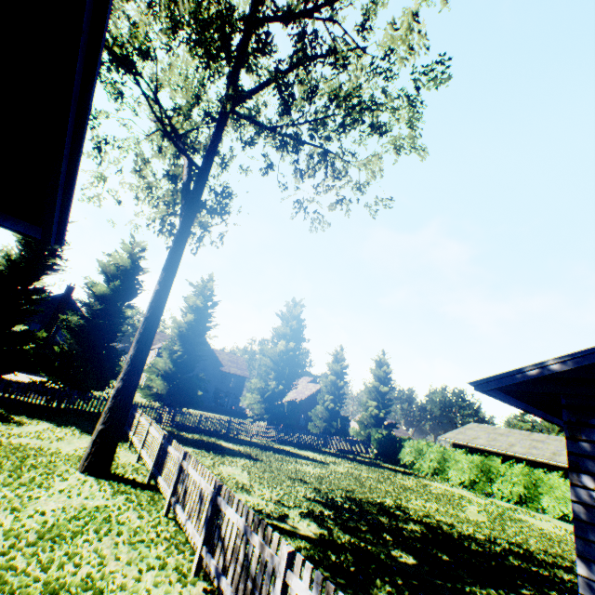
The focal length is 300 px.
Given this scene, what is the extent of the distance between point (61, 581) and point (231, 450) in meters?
14.5

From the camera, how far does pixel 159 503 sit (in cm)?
779

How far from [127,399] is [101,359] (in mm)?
11798

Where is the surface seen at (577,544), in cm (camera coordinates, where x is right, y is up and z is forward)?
(421, -370, 446)

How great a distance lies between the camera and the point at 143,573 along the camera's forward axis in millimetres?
5027

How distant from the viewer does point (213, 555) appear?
5.11 meters

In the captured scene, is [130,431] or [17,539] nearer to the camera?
[17,539]

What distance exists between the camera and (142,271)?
22.5m

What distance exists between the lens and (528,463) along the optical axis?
79.9 feet

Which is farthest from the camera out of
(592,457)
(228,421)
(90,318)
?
(228,421)

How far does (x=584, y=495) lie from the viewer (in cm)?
459

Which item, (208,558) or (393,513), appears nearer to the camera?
(208,558)

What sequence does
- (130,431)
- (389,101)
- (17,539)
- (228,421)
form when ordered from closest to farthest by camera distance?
(17,539) < (389,101) < (130,431) < (228,421)

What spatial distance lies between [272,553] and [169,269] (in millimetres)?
9323

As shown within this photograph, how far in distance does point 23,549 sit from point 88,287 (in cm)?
1848

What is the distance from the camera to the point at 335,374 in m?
33.6

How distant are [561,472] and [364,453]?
18.1m

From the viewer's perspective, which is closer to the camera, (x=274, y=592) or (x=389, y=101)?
(x=274, y=592)

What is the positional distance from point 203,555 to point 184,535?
1.46 meters

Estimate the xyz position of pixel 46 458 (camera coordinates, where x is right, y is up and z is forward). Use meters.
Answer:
(-7.57, -4.87, 8.98)

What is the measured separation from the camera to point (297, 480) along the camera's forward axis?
1378 centimetres

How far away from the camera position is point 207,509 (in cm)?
585

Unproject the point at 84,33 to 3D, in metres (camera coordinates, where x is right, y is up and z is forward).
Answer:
(-1.52, 1.88, 2.12)
